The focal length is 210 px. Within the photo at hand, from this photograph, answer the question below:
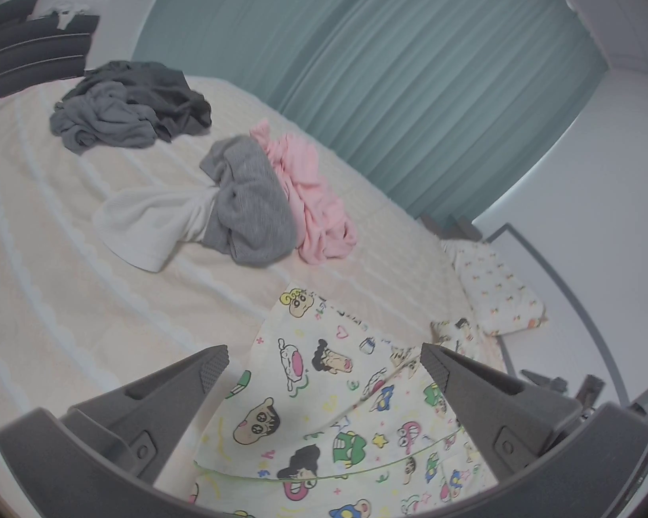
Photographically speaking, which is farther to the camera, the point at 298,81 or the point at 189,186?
the point at 298,81

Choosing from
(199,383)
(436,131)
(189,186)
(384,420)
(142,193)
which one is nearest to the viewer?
(199,383)

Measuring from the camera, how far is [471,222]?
1.472 m

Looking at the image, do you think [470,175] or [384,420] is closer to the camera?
[384,420]

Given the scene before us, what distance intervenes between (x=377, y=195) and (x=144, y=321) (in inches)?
40.90

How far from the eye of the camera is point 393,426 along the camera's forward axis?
0.774ft

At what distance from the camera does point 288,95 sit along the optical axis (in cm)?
110.2

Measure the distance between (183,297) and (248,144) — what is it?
215mm

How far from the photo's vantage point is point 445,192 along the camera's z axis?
139.0 cm

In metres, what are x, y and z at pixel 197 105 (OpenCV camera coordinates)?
(-0.294, -0.351, 0.353)

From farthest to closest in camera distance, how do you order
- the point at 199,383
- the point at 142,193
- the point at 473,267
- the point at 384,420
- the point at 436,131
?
the point at 436,131, the point at 473,267, the point at 384,420, the point at 142,193, the point at 199,383

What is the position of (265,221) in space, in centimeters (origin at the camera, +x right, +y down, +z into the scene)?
(-7.5, -4.8, 25.4)

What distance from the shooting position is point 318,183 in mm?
336

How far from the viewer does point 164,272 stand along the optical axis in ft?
0.642

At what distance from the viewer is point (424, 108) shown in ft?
3.441

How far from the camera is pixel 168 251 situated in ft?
0.659

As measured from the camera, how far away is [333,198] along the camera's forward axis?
1.353 ft

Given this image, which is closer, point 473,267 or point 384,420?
point 384,420

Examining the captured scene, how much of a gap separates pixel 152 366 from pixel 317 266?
282 mm

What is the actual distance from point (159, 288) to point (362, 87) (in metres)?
1.467

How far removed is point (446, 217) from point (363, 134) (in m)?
0.955

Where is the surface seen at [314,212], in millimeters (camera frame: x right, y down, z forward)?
(-16, -77, 337)

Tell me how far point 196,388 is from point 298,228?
27.2 centimetres
